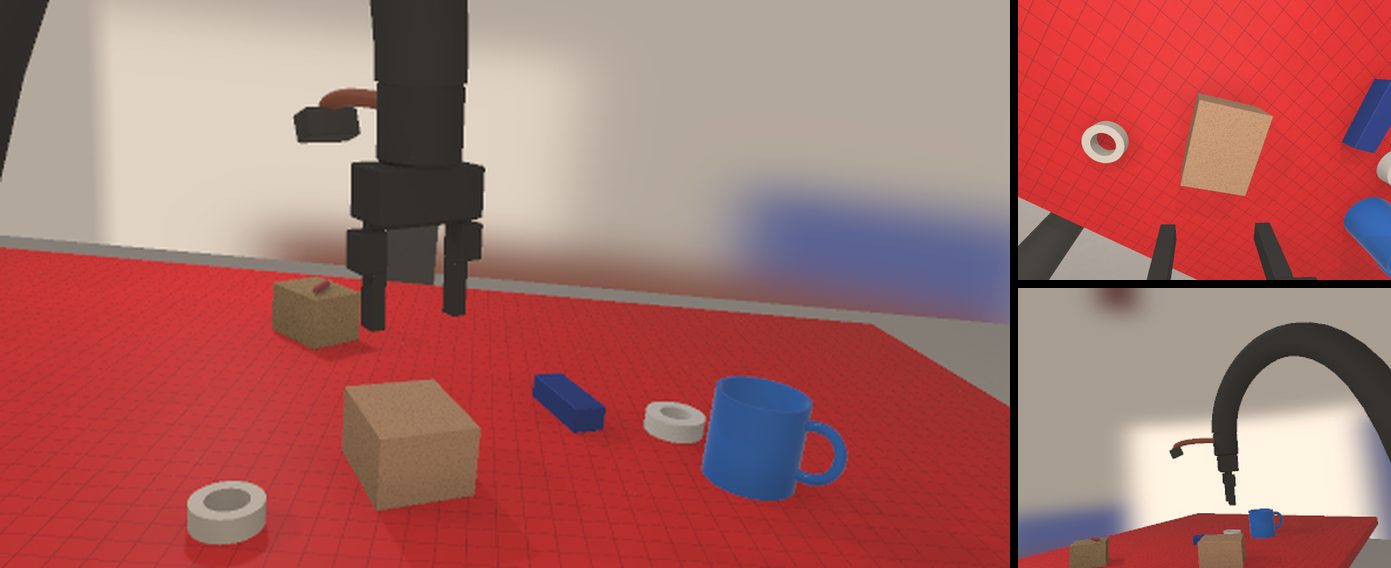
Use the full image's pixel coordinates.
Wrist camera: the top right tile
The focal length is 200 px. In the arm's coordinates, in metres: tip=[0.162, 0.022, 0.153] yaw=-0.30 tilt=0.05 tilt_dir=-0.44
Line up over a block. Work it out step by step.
Block: pixel (1371, 118)
Going straight down, the gripper lands at: (1206, 175)
Gap right in the image ≈ 0.220 m
Gap up in the image ≈ 0.054 m
Image right, in the arm's axes = (cos(yaw), sin(yaw)) = (cos(-0.30), sin(-0.30)) = (0.955, -0.296)
Image up, in the arm's axes = (-sin(yaw), cos(yaw)) = (0.296, 0.955)
Move = gap right × image right + gap up × image up = 0.220 × (0.955, -0.296) + 0.054 × (0.296, 0.955) = (0.226, -0.014) m
Goal = tip + move = (0.162, 0.022) + (0.226, -0.014) = (0.388, 0.008) m
Distance to move = √(0.226² + (-0.014)²) = 0.226 m
Lined up already (within 0.02 m)? 0.226 ≥ 0.02, so no
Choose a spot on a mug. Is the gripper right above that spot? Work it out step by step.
Mug: pixel (1372, 229)
Going straight down, the gripper lands at: (1206, 175)
Gap right in the image ≈ 0.253 m
Gap up in the image ≈ -0.113 m
Image right, in the arm's axes = (cos(yaw), sin(yaw)) = (cos(-0.30), sin(-0.30)) = (0.955, -0.296)
Image up, in the arm's axes = (-sin(yaw), cos(yaw)) = (0.296, 0.955)
Move = gap right × image right + gap up × image up = 0.253 × (0.955, -0.296) + (-0.113) × (0.296, 0.955) = (0.208, -0.183) m
Goal = tip + move = (0.162, 0.022) + (0.208, -0.183) = (0.370, -0.161) m
Distance to move = √(0.208² + (-0.183)²) = 0.277 m
Lined up (within 0.02 m)? 0.277 ≥ 0.02, so no
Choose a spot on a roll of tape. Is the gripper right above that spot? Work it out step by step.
Roll of tape: pixel (1097, 149)
Going straight down, the gripper lands at: (1206, 175)
Gap right in the image ≈ -0.144 m
Gap up in the image ≈ 0.017 m
Image right, in the arm's axes = (cos(yaw), sin(yaw)) = (cos(-0.30), sin(-0.30)) = (0.955, -0.296)
Image up, in the arm's axes = (-sin(yaw), cos(yaw)) = (0.296, 0.955)
Move = gap right × image right + gap up × image up = -0.144 × (0.955, -0.296) + 0.017 × (0.296, 0.955) = (-0.132, 0.059) m
Goal = tip + move = (0.162, 0.022) + (-0.132, 0.059) = (0.030, 0.081) m
Distance to move = √((-0.132)² + 0.059²) = 0.145 m
Lined up (within 0.02 m)? 0.145 ≥ 0.02, so no
